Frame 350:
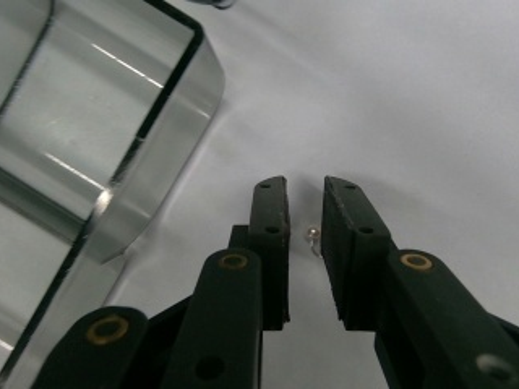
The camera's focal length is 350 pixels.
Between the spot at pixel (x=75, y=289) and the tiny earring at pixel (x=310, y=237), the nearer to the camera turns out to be the spot at pixel (x=75, y=289).
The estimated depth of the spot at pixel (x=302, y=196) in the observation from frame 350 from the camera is 0.12 m.
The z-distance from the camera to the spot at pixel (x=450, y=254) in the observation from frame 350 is 0.11 m.
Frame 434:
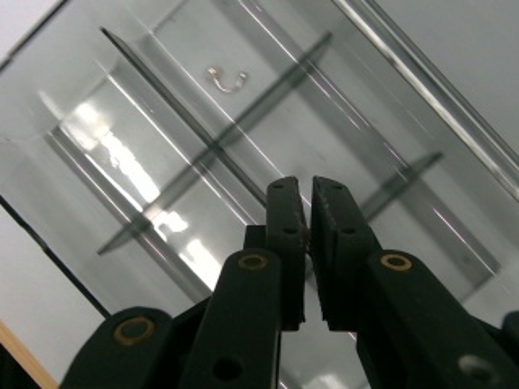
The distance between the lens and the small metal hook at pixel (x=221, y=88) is 0.15 m.
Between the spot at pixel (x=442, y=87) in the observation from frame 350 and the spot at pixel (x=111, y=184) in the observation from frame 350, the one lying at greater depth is the spot at pixel (x=442, y=87) in the observation from frame 350.
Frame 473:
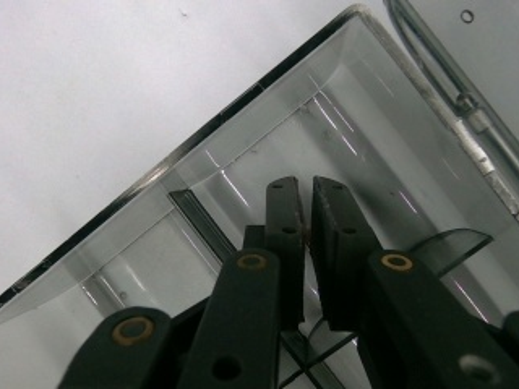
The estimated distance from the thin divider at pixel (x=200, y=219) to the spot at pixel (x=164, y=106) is 0.04 m.
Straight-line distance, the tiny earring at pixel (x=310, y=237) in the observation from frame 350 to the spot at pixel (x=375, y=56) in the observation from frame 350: 0.06 m.
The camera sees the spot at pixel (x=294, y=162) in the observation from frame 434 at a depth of 0.15 m.
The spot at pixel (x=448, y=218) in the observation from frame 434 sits 0.15 m from the camera.
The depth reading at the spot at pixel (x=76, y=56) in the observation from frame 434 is 0.15 m.
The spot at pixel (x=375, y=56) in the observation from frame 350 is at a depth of 0.11 m.
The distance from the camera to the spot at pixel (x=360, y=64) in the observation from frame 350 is 0.11 m.
